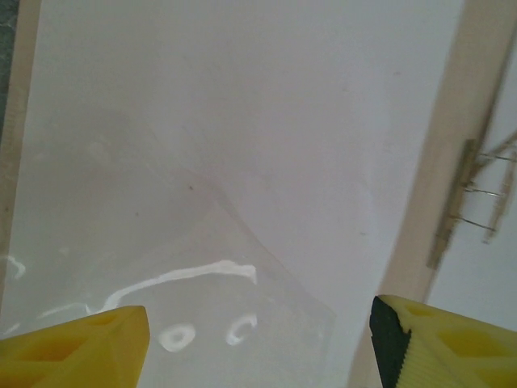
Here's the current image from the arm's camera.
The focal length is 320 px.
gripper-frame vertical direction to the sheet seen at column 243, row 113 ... up
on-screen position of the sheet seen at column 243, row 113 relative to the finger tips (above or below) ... above
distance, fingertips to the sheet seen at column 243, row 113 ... 96 millimeters
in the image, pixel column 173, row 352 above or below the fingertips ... below
